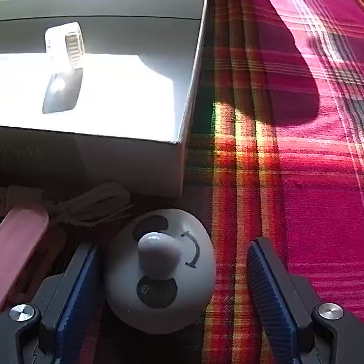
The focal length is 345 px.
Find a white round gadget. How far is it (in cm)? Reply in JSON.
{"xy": [159, 269], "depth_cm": 9.9}
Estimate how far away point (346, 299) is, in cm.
11.1
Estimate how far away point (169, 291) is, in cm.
9.9
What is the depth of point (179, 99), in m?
0.175
